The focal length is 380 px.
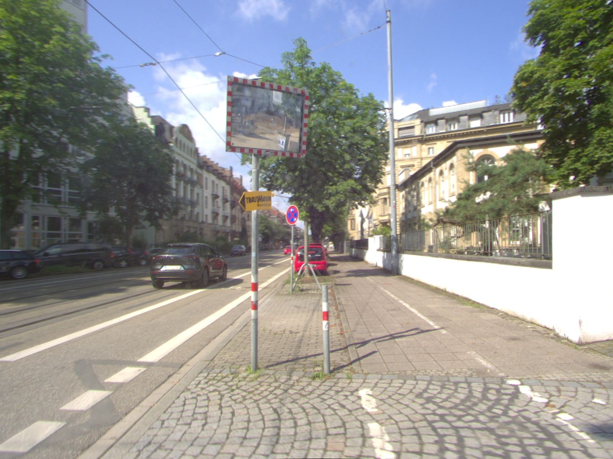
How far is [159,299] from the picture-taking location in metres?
9.79

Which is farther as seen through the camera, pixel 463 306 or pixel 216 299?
pixel 216 299

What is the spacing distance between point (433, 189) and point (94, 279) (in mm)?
25685

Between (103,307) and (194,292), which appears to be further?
(194,292)

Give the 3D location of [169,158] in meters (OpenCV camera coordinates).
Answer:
(-13.48, -6.78, 37.72)

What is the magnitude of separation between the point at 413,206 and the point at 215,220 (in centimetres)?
4979

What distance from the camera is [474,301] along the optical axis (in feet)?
26.3

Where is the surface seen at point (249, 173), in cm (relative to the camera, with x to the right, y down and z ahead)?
(-531, -506, 3580)

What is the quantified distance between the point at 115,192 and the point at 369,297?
27288 mm

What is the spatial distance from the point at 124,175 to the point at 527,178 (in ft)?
106

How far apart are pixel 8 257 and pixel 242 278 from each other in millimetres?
11663

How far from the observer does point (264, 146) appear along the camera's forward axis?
404cm

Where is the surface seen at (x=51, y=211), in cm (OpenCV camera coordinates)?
(-2248, -152, 3404)

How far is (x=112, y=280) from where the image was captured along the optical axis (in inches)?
597

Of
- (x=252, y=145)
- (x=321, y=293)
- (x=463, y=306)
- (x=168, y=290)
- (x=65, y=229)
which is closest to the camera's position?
(x=252, y=145)

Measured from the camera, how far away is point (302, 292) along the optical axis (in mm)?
11156

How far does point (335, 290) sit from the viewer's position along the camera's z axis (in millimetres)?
11007

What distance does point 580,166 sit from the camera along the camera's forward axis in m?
15.5

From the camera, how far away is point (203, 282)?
1290cm

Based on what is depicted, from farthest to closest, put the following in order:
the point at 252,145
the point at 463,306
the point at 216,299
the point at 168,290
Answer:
the point at 168,290, the point at 216,299, the point at 463,306, the point at 252,145

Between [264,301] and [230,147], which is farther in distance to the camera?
[264,301]

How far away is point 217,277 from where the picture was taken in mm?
15257

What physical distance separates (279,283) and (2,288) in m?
9.26
